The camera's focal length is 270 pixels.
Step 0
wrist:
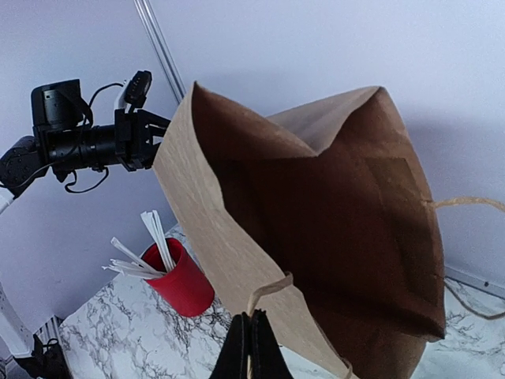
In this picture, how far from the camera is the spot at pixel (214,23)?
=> About 51.8 cm.
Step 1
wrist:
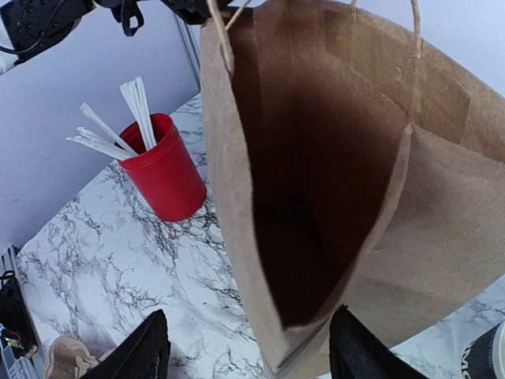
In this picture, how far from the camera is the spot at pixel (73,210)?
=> About 54.6 cm.
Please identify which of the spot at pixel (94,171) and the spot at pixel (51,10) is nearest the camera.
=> The spot at pixel (51,10).
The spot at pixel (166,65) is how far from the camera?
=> About 69.7 cm.
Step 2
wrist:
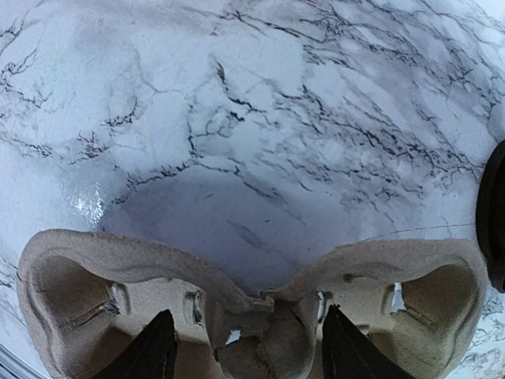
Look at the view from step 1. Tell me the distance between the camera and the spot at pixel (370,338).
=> About 6.8 cm.
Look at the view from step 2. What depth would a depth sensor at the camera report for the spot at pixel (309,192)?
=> About 12.3 cm.
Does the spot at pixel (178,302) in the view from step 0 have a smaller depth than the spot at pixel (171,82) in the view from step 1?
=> Yes.
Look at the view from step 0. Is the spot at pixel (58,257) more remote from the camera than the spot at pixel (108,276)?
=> No.
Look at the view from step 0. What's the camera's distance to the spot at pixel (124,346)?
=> About 51.9 cm.
